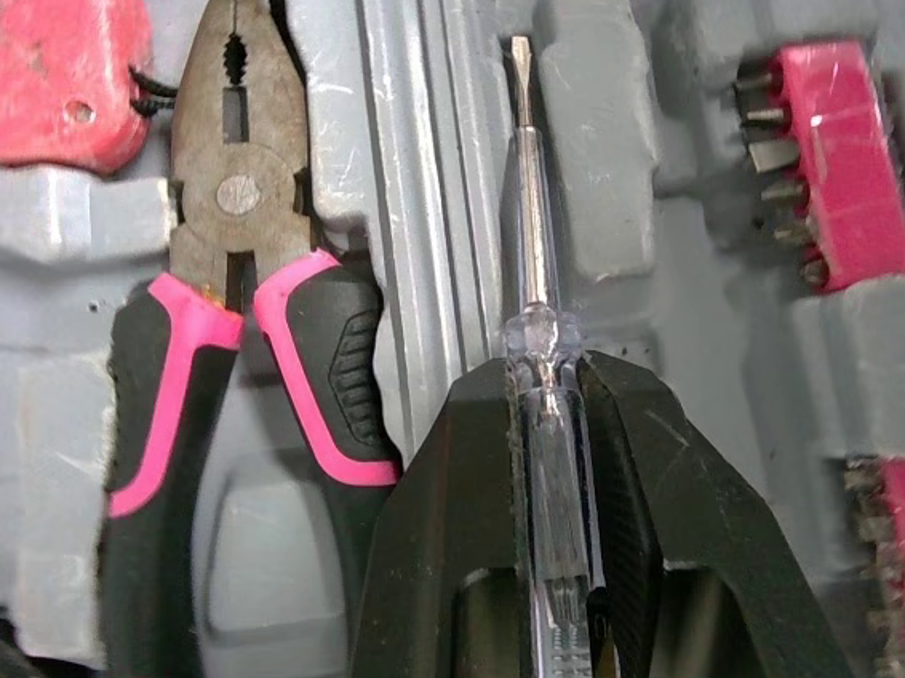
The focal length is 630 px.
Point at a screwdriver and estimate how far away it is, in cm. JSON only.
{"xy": [558, 550], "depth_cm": 8.5}
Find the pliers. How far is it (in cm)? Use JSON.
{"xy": [239, 144], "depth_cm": 11.6}
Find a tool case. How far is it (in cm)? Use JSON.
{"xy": [800, 379], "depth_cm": 11.5}
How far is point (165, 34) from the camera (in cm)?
13.3
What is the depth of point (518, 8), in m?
0.126
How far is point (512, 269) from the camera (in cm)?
11.2
